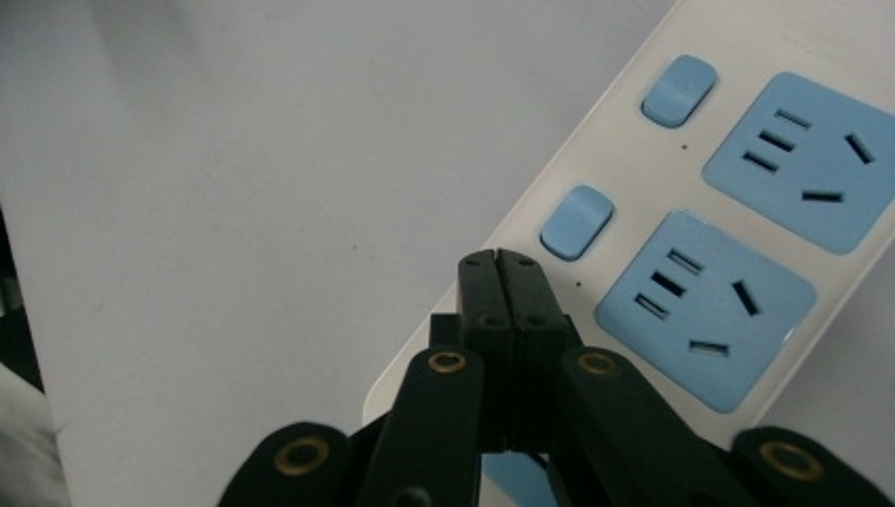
(1) how long is the small blue switch @ (684,83)
(Unit: centimeters) Roughly is fine. Write numbers in words.
Solution: Two centimetres.
(2) Give your best guess for how wide the small blue switch @ (684,83) is. (Unit: centimeters) Roughly is fine. Write numbers in words.
Solution: One centimetre.
(3) From the camera, how far is the power strip, in centimeters? Roughly is fine. Write numbers in words.
Solution: Ten centimetres.
